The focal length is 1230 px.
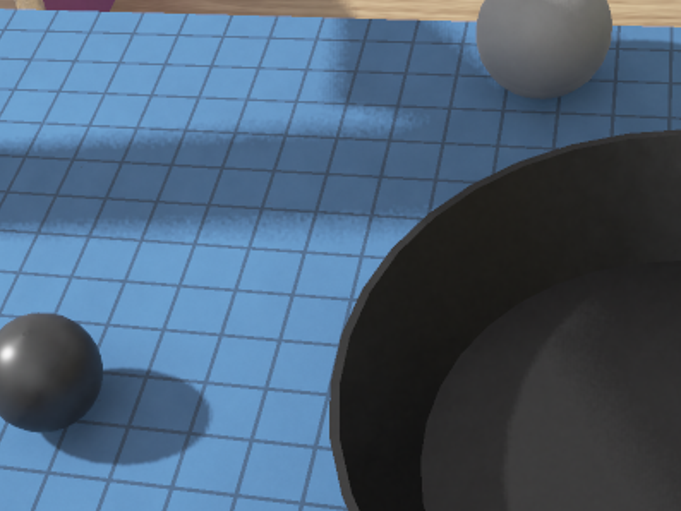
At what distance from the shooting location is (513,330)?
449 mm

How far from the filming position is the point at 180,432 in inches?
17.10

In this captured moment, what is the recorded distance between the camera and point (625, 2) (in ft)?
5.57

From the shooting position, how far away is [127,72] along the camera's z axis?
0.58 m

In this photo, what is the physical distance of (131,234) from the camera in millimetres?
508

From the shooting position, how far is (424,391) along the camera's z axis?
0.43m

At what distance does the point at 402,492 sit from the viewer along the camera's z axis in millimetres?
391
